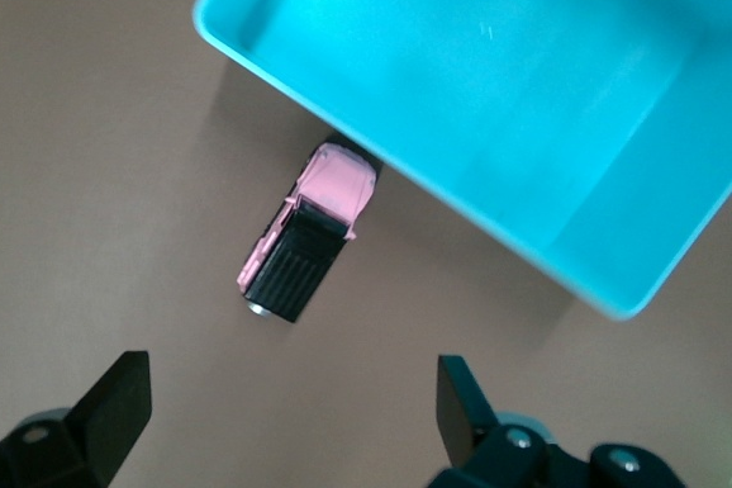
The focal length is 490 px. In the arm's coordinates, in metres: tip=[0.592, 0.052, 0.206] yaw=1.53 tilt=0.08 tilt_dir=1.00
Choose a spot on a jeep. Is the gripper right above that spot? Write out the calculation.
Jeep: pixel (304, 236)
Going straight down, the gripper lands at: (294, 233)
Gap right in the image ≈ 0.007 m
Gap up in the image ≈ -0.003 m
Image right, in the arm's axes = (cos(yaw), sin(yaw)) = (cos(1.53), sin(1.53)) = (0.041, 0.999)
Image up, in the arm's axes = (-sin(yaw), cos(yaw)) = (-0.999, 0.041)
Move = gap right × image right + gap up × image up = 0.007 × (0.041, 0.999) + (-0.003) × (-0.999, 0.041) = (0.003, 0.007) m
Target = tip + move = (0.592, 0.052) + (0.003, 0.007) = (0.595, 0.059) m
Length of the move = √(0.003² + 0.007²) = 0.008 m
Lined up (within 0.02 m)? 0.008 < 0.02, so yes
